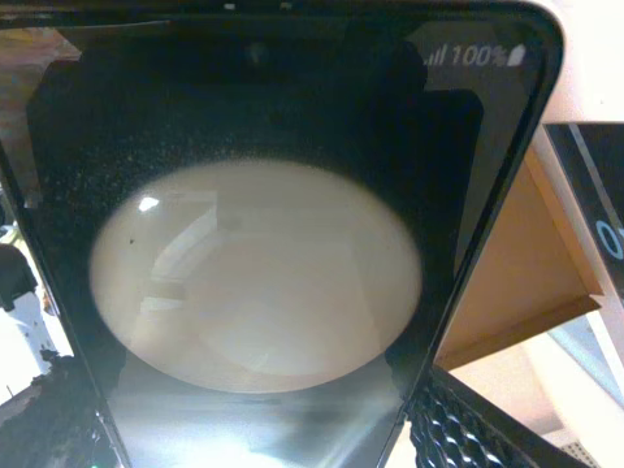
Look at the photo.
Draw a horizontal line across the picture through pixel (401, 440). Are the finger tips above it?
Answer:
Yes.
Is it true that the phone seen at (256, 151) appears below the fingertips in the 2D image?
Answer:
No.
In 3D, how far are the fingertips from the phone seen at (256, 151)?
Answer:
57mm.
